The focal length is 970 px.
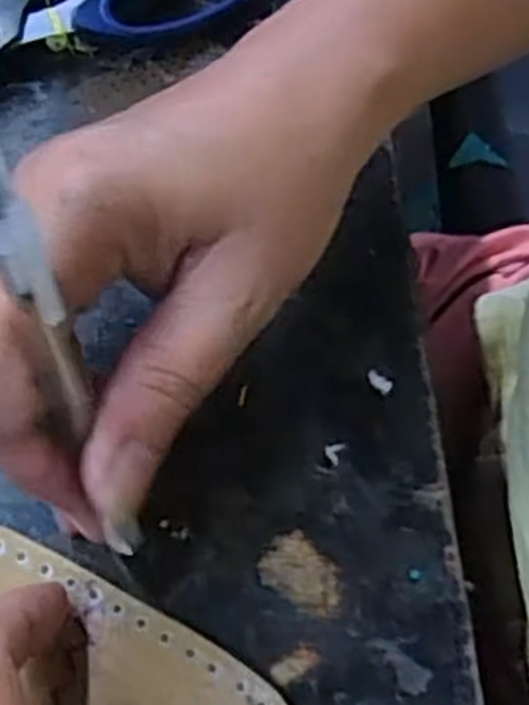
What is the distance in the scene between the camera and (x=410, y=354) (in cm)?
30.4

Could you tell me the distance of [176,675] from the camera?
0.253m

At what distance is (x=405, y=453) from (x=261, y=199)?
10.3 centimetres

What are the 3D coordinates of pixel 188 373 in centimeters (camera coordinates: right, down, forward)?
(-1.7, 0.4, 22.1)

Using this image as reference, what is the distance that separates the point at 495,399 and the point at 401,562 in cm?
13.0

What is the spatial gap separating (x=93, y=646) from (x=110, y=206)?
11.8 cm

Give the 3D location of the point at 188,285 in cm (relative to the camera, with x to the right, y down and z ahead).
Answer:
(-1.8, -1.6, 22.3)

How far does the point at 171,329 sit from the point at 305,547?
8.4 cm

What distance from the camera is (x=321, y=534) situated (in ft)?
0.908

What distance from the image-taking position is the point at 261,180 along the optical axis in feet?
0.716

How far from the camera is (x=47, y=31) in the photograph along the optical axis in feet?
1.104

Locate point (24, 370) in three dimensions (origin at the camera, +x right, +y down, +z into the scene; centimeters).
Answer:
(-4.9, 0.4, 19.7)

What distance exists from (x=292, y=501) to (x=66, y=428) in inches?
3.48

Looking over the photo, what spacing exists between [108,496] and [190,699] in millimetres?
68

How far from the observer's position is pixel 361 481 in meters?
0.285

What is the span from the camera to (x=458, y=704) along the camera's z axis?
26.2cm

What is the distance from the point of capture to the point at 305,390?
0.296 meters

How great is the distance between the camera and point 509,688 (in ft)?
1.160

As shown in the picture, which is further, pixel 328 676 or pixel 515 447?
pixel 515 447
